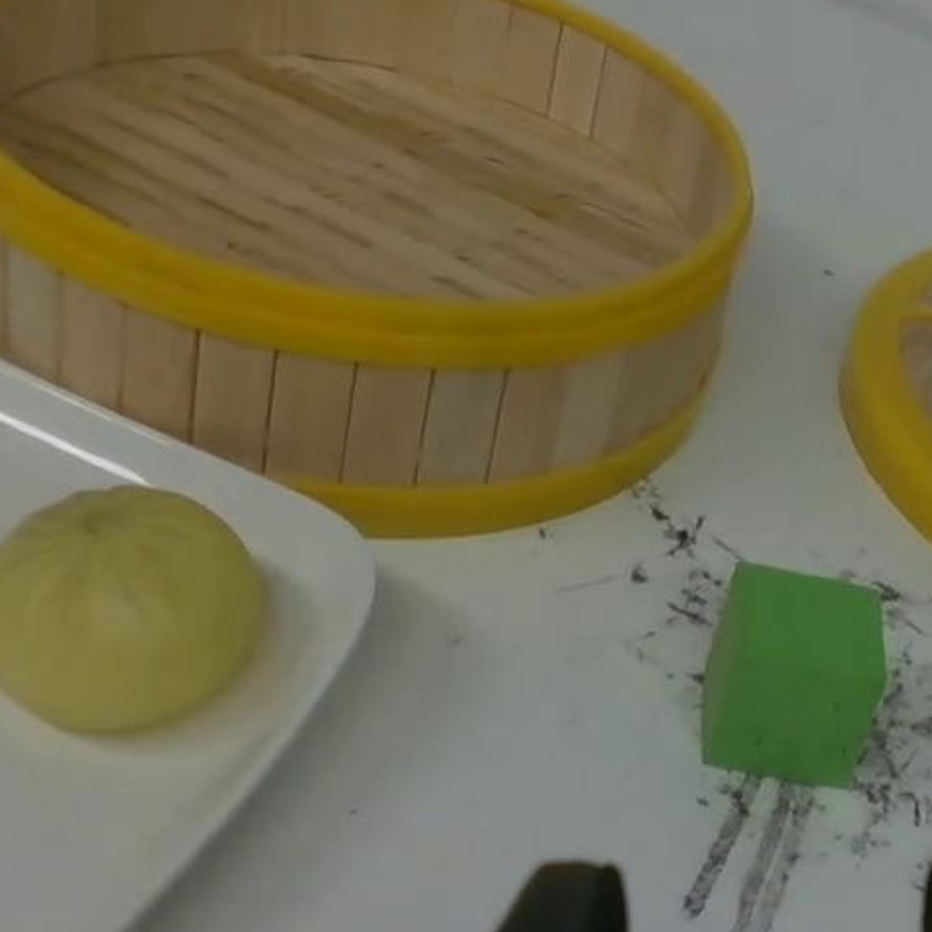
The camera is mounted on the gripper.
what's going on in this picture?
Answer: a bun on a white plate sits near a round wooden steamer with yellow rims and a green block on a scuffed white table.
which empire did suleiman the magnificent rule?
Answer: the ottoman empire
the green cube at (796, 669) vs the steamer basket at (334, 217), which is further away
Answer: the steamer basket
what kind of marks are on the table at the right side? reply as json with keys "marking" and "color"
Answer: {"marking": "smudges and streaks", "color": "black"}
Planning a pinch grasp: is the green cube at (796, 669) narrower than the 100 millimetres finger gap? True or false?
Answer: true
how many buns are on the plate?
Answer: just one
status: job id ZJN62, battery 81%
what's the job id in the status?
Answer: the job id is ZJN62.
